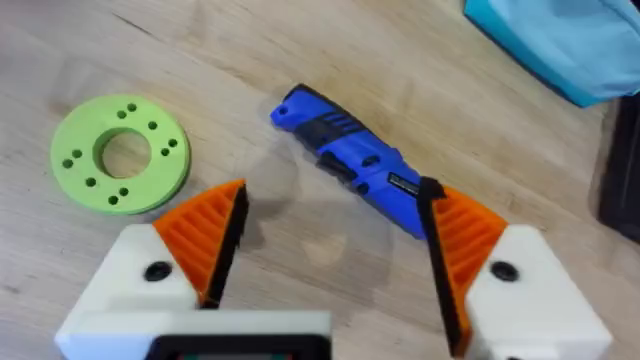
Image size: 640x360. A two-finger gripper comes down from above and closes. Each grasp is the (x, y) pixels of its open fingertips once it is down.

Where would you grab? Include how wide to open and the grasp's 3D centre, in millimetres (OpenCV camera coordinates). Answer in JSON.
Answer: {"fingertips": [[46, 153], [119, 159]], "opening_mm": 47, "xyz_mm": [-176, -13, 268]}

